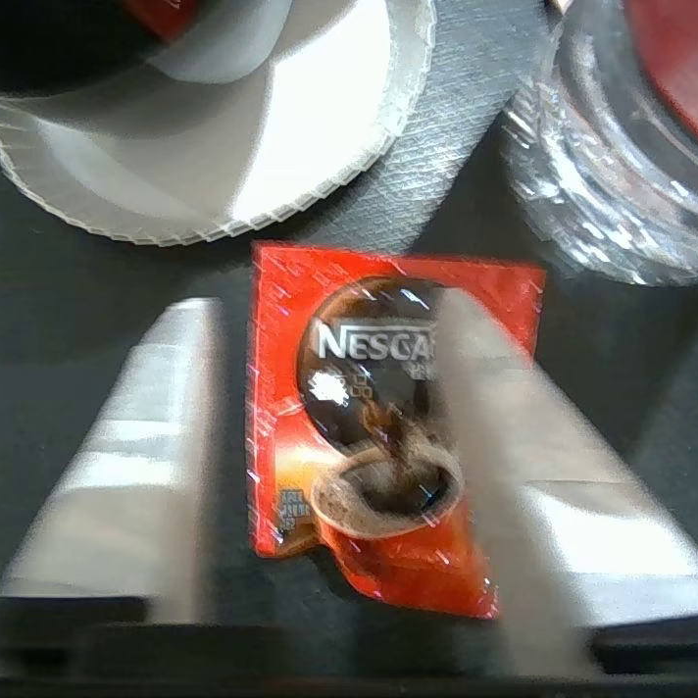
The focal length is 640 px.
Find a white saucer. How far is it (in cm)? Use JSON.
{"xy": [166, 162], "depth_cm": 16.1}
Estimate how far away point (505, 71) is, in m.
0.16
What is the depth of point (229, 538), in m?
0.16
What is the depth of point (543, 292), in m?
0.15
